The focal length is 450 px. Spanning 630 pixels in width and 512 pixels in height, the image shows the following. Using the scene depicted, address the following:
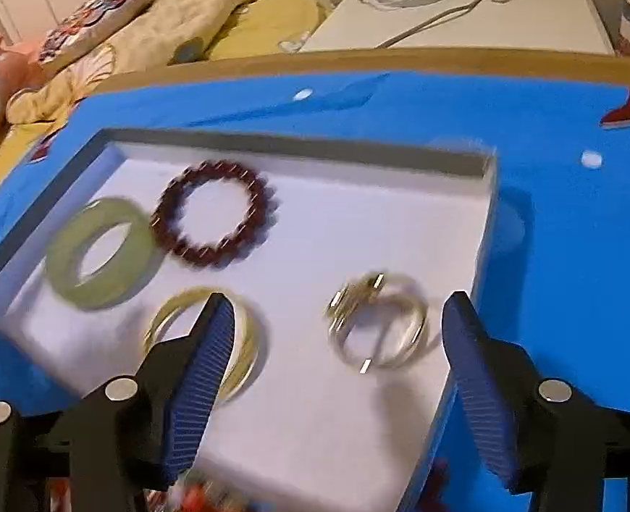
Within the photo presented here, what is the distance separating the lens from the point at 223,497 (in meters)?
0.158

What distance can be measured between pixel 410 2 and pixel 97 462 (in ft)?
2.800

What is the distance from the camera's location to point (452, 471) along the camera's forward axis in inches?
5.79

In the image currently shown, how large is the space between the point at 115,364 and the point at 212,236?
9.1 cm

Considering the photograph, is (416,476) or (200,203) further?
(200,203)

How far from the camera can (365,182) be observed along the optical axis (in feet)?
0.791

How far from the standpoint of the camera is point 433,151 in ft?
0.683

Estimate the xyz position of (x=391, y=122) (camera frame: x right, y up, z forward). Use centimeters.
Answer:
(4.9, 8.5, 27.3)

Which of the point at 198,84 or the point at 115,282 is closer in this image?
the point at 115,282

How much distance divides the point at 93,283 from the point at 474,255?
0.651 ft

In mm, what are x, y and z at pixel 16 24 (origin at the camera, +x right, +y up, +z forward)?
(-1216, 862, 1307)

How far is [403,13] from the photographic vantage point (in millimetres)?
704

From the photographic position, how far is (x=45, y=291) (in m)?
0.261

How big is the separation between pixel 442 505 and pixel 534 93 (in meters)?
0.250

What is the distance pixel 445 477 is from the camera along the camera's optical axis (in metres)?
0.147

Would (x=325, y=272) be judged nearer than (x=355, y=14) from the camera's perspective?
Yes

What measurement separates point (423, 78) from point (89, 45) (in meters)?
0.809

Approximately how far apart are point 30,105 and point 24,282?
0.856 metres

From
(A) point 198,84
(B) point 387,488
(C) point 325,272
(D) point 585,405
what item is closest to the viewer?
(D) point 585,405

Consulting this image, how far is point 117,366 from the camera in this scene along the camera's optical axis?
0.212 metres

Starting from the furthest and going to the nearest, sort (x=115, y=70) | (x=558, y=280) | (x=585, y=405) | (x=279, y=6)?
(x=279, y=6) > (x=115, y=70) > (x=558, y=280) > (x=585, y=405)

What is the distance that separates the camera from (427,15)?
26.61 inches

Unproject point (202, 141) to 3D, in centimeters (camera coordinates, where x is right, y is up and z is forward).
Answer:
(-7.4, 7.3, 27.8)
